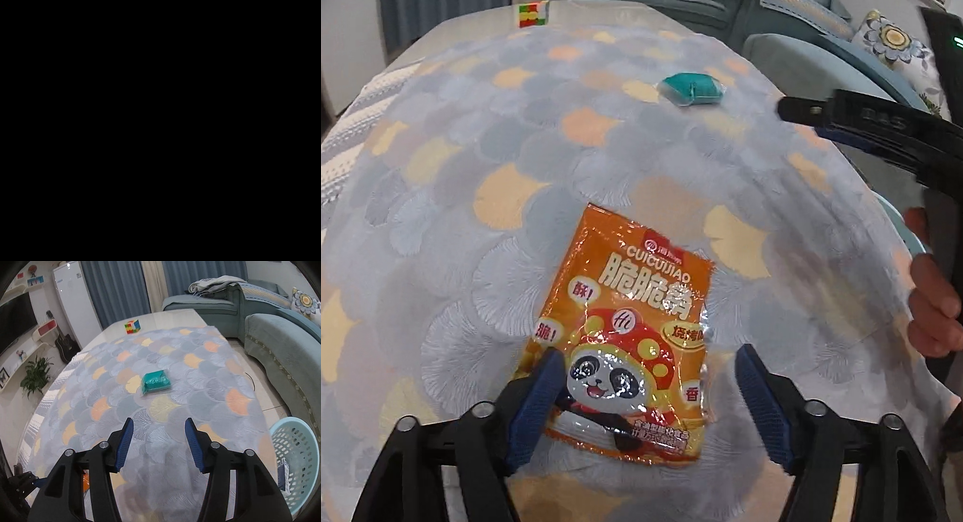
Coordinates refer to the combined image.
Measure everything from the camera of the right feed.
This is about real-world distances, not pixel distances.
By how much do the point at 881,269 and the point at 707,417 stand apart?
0.208 meters

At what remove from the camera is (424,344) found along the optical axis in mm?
110

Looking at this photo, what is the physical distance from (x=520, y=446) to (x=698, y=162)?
0.688 ft

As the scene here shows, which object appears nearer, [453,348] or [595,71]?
[453,348]

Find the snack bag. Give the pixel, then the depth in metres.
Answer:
(626,339), 0.126 metres

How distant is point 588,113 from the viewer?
227 mm

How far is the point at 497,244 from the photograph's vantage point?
5.79 inches

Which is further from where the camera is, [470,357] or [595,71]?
[595,71]

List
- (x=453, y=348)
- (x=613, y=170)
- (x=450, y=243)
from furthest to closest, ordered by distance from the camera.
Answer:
1. (x=613, y=170)
2. (x=450, y=243)
3. (x=453, y=348)

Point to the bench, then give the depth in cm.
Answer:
(462, 153), 18.2 cm

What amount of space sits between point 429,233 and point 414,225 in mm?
17

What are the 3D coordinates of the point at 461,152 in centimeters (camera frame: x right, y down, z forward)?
(-13.9, -8.5, 18.3)

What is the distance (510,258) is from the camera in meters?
0.144

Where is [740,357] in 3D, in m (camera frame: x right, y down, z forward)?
(0.041, 0.041, 0.114)

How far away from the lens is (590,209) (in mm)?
156

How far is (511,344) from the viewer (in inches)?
4.76

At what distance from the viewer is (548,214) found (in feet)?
0.536

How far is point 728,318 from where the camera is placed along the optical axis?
146 millimetres

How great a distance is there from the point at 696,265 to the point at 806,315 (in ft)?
0.252
